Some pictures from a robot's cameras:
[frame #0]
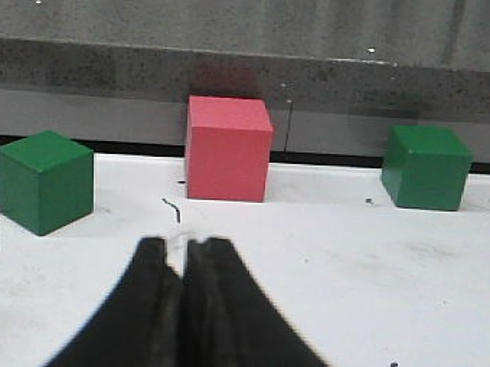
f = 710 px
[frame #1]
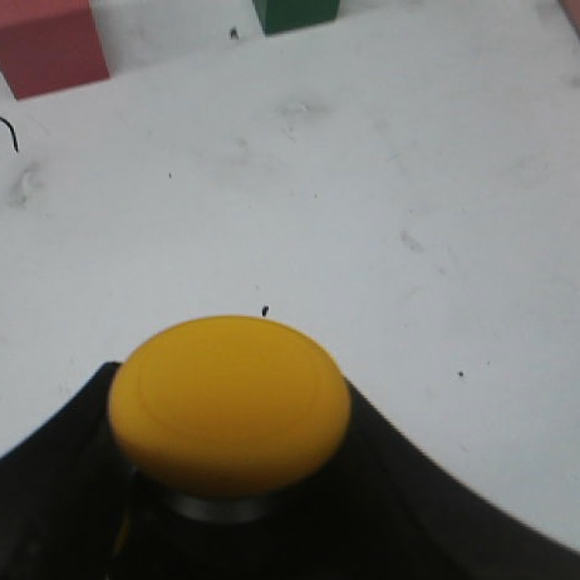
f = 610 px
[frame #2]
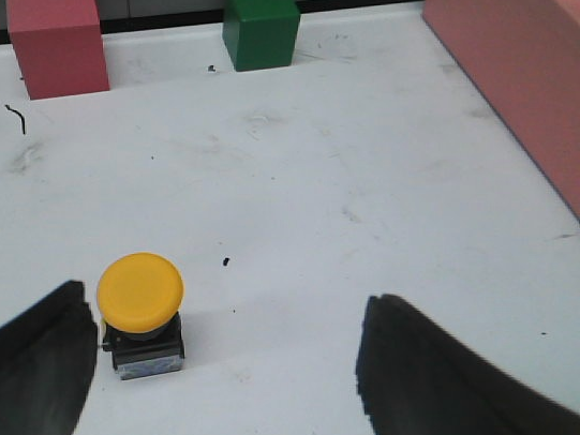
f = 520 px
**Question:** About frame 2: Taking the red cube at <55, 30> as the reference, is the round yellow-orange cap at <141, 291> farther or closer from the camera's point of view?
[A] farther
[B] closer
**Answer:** [B]

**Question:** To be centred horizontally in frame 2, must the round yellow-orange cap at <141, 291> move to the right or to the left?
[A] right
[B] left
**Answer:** [A]

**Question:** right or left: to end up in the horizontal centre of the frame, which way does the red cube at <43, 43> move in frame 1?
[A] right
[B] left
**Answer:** [A]

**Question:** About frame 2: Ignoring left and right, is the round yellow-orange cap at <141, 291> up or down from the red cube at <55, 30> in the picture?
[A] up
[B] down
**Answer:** [B]

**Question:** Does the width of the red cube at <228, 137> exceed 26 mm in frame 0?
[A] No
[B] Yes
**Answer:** [B]

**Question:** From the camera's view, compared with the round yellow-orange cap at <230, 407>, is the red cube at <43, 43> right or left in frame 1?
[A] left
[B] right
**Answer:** [A]

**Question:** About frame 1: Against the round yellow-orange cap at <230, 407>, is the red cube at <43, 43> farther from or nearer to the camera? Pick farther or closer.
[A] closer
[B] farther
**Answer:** [B]

